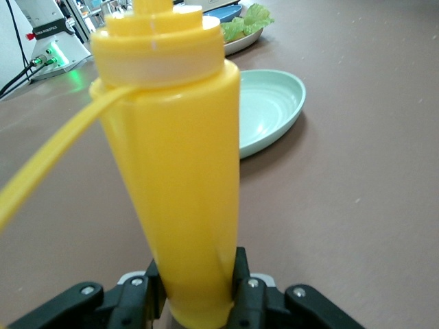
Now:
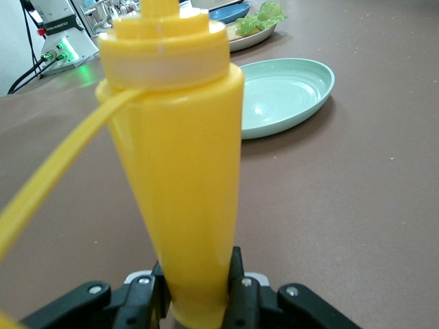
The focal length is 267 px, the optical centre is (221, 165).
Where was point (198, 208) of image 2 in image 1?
moved
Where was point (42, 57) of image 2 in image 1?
[31, 62]
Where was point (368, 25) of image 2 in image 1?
[358, 30]
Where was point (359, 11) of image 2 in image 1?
[352, 14]
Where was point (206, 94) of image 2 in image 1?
moved
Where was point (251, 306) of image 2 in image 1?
on the gripper
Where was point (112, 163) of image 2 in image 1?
[66, 187]
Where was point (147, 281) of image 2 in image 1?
on the gripper
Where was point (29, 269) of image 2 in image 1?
out of view
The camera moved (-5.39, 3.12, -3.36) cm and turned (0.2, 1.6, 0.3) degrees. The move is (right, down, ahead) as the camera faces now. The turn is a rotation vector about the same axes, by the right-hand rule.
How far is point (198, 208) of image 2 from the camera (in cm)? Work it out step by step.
Same point in image 1: it moved, so can't triangulate
Estimated depth ≈ 8.1 cm
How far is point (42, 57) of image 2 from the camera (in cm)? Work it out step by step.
Same point in image 1: (31, 62)
Lens distortion: small
With the camera's turn undone = (31, 62) rotated by (-0.2, -1.6, -0.3) degrees = (19, 62)
Parallax in x = 19 - 42 = -23 px
Pixels from centre = 19 - 221 = -202 px
Depth = (focal length × move right - pixels from centre × move ahead) / parallax = (267 × (-5.39) - (-202) × (-3.36)) / (-23) = (-1439.13 - 678.72) / (-23) = -2117.85 / (-23) = 92.1 cm
